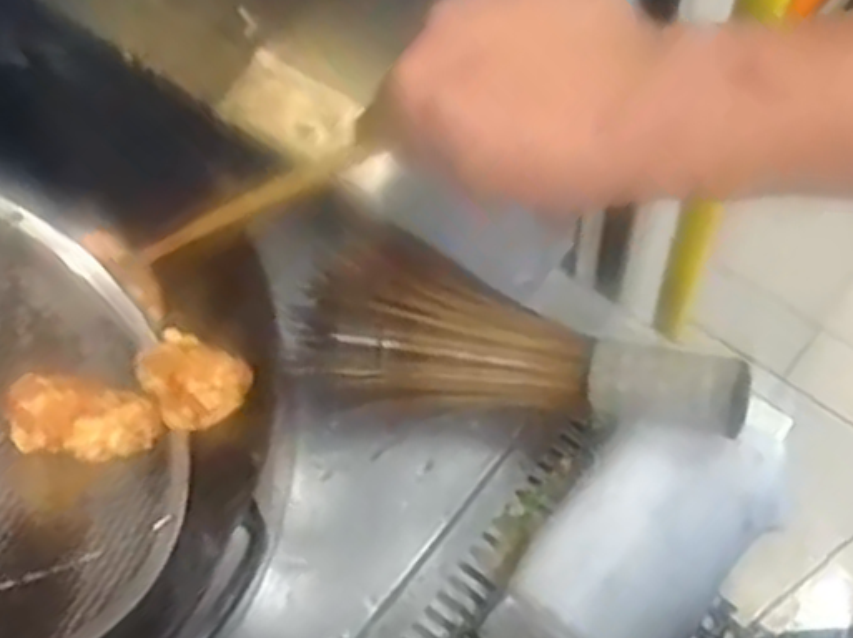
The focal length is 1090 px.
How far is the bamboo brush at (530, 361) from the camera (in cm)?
69.4
